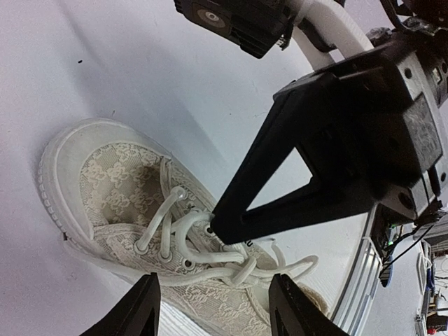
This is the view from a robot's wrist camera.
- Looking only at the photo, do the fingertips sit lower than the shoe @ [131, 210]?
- yes
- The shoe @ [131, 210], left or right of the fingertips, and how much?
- 0.059 m to the left
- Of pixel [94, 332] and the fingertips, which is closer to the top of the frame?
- the fingertips
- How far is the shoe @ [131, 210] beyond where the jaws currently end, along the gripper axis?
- roughly 0.060 m
